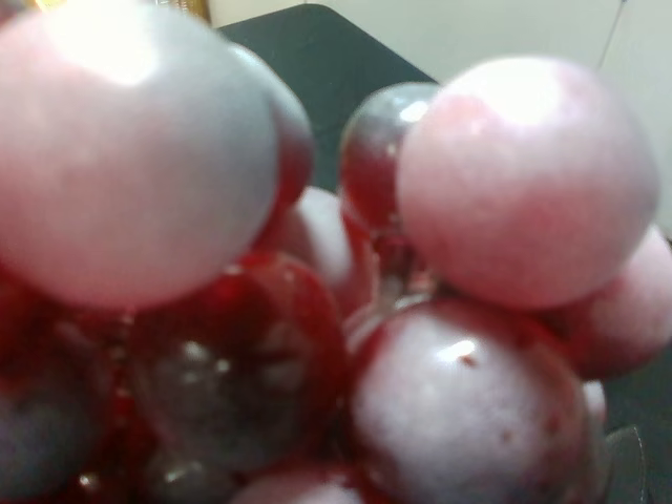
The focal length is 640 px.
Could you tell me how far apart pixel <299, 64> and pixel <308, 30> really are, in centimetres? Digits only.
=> 7.5
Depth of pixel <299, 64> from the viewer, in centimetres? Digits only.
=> 71.4
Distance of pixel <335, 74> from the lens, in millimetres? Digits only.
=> 705
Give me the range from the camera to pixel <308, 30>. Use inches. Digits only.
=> 30.1
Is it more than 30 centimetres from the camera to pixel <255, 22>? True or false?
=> true
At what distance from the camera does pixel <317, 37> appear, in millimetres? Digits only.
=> 757
